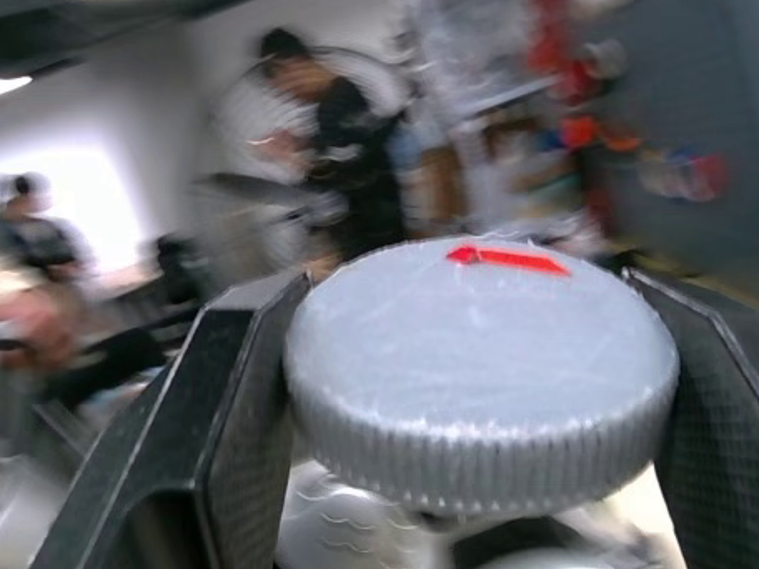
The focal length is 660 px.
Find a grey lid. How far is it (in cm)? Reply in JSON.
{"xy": [478, 373], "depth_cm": 7.6}
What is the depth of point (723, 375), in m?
0.070
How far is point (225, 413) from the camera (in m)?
0.063
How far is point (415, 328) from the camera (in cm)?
8.4
